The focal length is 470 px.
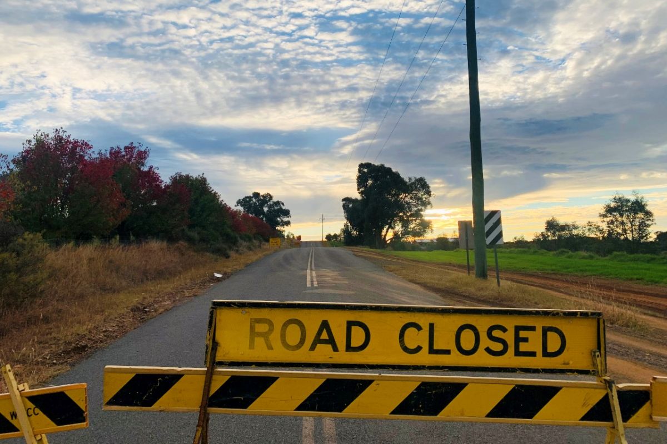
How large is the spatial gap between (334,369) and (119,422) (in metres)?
2.30

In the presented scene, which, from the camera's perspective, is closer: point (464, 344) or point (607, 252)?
point (464, 344)

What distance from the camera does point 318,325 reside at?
2.92 metres

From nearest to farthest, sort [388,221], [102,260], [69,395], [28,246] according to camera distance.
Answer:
[69,395], [28,246], [102,260], [388,221]

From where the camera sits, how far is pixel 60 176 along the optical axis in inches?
755

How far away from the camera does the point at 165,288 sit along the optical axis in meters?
15.0

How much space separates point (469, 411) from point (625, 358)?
5.27 m

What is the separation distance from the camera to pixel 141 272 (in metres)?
17.2

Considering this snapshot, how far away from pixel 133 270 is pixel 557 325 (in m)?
16.5

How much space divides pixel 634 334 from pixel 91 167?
1981cm

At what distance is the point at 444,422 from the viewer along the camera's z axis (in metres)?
4.49

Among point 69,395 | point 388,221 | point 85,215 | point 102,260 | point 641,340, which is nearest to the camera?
point 69,395

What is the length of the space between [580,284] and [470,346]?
1912cm

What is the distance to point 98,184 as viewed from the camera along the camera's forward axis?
783 inches

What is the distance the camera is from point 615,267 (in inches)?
1078

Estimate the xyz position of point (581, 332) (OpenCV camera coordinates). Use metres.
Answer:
(1.53, 0.69, 2.88)

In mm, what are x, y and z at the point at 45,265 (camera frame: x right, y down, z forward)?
(-7280, 1090, 11797)

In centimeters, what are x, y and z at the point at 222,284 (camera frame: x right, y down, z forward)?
(-393, 221, 1645)

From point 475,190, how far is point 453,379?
48.6ft

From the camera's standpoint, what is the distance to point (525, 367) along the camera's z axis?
113 inches

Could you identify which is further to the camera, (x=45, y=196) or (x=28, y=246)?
(x=45, y=196)

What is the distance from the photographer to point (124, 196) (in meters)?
24.0

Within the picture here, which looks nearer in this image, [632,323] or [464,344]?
[464,344]
